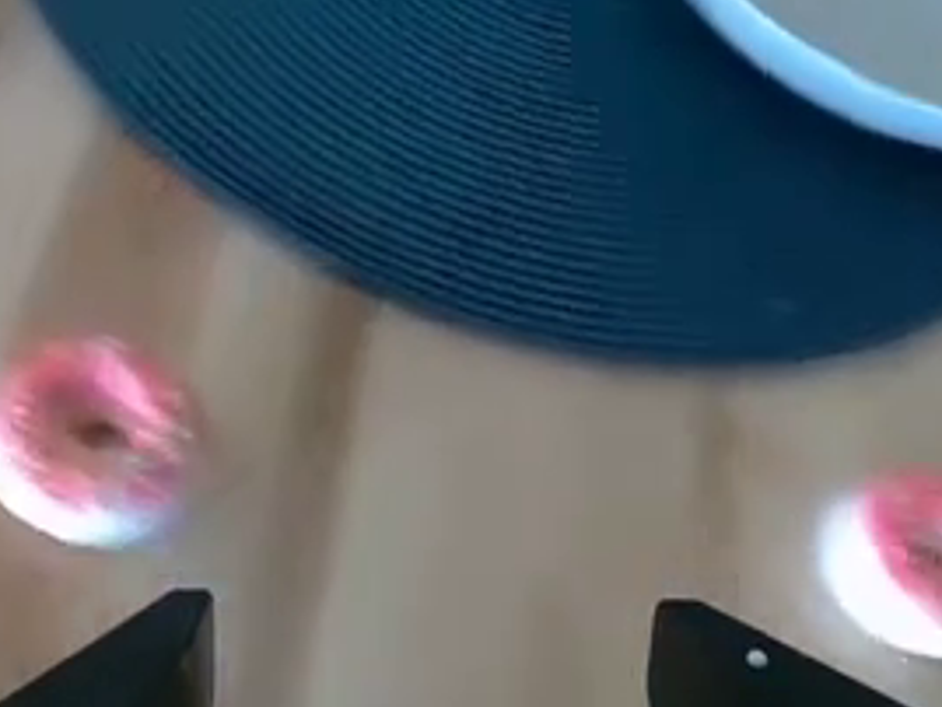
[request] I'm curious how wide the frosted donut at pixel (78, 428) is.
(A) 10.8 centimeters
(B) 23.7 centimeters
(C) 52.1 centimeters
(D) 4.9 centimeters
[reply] D
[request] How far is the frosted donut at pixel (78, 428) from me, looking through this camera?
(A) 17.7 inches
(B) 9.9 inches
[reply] B
